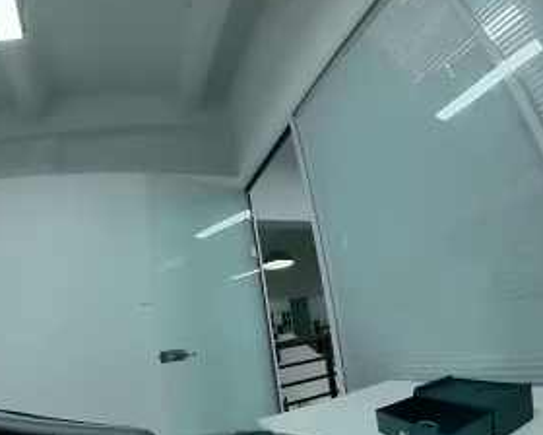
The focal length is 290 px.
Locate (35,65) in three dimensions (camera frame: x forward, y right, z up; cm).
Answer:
(210.9, -202.2, 146.1)

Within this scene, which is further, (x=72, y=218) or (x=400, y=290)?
(x=72, y=218)

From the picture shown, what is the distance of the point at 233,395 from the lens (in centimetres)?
198.1

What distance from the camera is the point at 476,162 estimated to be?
90.1 centimetres

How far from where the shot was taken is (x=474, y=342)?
0.829m

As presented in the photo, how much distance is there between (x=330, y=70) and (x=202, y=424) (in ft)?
8.209

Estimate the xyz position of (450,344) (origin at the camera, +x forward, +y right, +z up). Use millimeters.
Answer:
(907, 662, -431)

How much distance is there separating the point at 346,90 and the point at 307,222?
6.272 feet

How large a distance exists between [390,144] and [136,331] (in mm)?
2037

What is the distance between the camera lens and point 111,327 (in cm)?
189.8

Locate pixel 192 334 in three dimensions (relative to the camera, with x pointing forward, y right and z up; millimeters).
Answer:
(2037, -598, -875)

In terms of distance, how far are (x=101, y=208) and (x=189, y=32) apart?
1.671m

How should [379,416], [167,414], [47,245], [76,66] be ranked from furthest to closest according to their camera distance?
[76,66] > [47,245] > [167,414] > [379,416]

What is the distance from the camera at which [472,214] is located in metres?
0.905

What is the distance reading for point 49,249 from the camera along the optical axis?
1.958 meters

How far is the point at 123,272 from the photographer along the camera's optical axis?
211.4 centimetres

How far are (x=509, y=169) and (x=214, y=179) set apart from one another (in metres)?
2.319

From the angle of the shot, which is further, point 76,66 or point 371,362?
point 76,66

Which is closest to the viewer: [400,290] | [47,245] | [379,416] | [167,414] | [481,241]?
[379,416]

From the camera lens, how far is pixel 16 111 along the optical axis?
2.405 meters

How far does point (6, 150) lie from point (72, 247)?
4.289ft

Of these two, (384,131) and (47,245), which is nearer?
(384,131)

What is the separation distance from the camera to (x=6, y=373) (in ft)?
4.776
